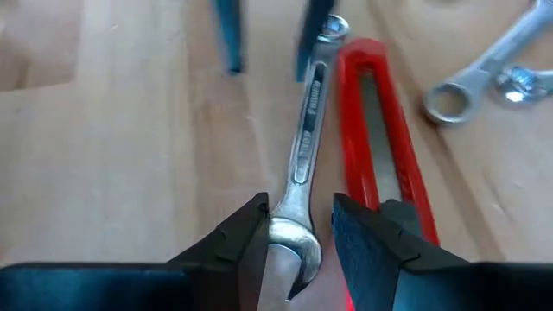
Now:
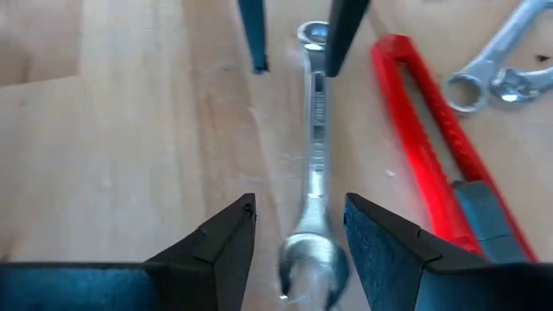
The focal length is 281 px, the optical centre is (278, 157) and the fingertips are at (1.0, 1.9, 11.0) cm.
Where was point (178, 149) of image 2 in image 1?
[173, 154]
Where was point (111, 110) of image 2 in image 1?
[105, 115]
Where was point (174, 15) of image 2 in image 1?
[174, 19]
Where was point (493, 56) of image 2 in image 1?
[488, 66]
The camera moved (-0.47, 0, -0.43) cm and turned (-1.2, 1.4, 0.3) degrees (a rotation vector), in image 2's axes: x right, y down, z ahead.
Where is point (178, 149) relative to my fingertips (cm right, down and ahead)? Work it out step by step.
In image 1: (173, 154)
Lens distortion: small
Without the rotation = (173, 154) rotated by (1.2, -1.4, -0.3) degrees = (165, 149)
Parallax in x = 165 - 178 = -13 px
Pixels from centre = 165 - 278 = -113 px
Depth = (focal length · move right - pixels from centre · move ahead) / parallax = (281 · (-0.47) - (-113) · (-0.43)) / (-13) = (-132.07 - 48.59) / (-13) = -180.66 / (-13) = 13.9 cm
Right of the camera = (x - centre x) · depth / focal length = (178 - 278) · 13.9 / 281 = -4.9 cm
Down from the camera = (y - centre y) · depth / focal length = (149 - 157) · 13.9 / 281 = -0.4 cm
Offset = (right, down, depth) - fingertips = (-4.9, -0.4, 13.9) - (1.0, 1.9, 11.0) = (-5.9, -2.3, 2.9) cm
If I closed now, would that point be between the fingertips? no
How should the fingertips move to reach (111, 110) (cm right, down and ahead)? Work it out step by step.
In image 1: (105, 115)
Lens distortion: small
Without the rotation = (105, 115) rotated by (1.2, -1.4, -0.3) degrees = (95, 109)
Parallax in x = 95 - 111 = -16 px
Pixels from centre = 95 - 278 = -183 px
Depth = (focal length · move right - pixels from centre · move ahead) / parallax = (281 · (-0.47) - (-183) · (-0.43)) / (-16) = (-132.07 - 78.69) / (-16) = -210.76 / (-16) = 13.2 cm
Right of the camera ≈ -8.0 cm
Down from the camera ≈ -2.3 cm
Offset = (right, down, depth) - fingertips = (-8.0, -2.3, 13.2) - (1.0, 1.9, 11.0) = (-9.0, -4.2, 2.2) cm
If I closed now, would that point be between the fingertips? no
